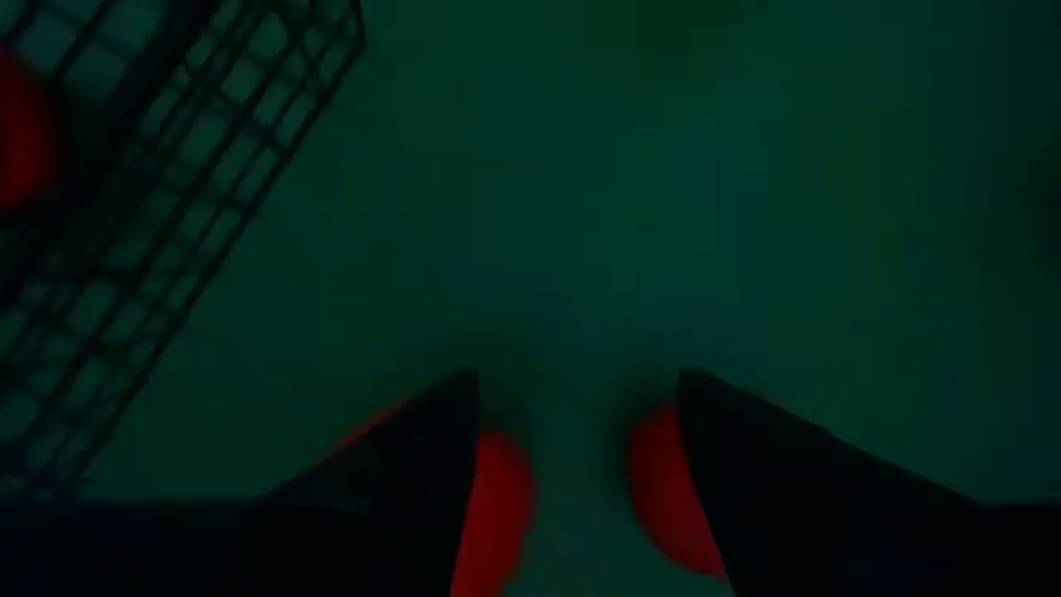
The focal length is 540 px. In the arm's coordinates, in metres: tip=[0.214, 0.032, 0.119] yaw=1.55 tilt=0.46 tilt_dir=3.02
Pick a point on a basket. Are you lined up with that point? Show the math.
Basket: at (168, 173)
Where the gripper would land: (545, 379)
Offset right in the image ≈ -0.160 m
Offset up in the image ≈ 0.087 m
Image right, in the arm's axes = (cos(yaw), sin(yaw)) = (cos(1.55), sin(1.55)) = (0.021, 1.000)
Image up, in the arm's axes = (-sin(yaw), cos(yaw)) = (-1.000, 0.021)
Move = offset right × image right + offset up × image up = -0.160 × (0.021, 1.000) + 0.087 × (-1.000, 0.021) = (-0.090, -0.158) m
Target = tip + move = (0.214, 0.032) + (-0.090, -0.158) = (0.124, -0.126) m
Distance to move = √((-0.090)² + (-0.158)²) = 0.182 m
Lined up (within 0.02 m)? 0.182 ≥ 0.02, so no
